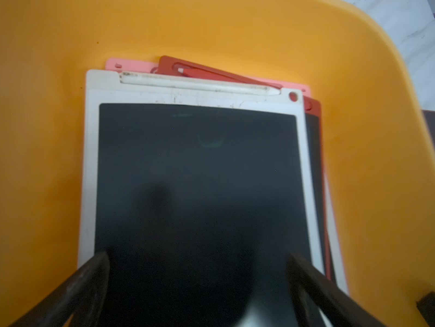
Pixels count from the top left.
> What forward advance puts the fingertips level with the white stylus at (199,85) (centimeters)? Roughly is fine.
7 centimeters
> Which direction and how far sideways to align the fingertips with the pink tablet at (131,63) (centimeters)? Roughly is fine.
left 5 centimeters
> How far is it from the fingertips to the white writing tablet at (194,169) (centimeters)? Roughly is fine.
5 centimeters
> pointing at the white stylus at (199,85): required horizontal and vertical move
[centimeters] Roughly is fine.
right 0 centimeters; up 7 centimeters
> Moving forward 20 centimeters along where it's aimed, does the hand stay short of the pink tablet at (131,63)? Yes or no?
no
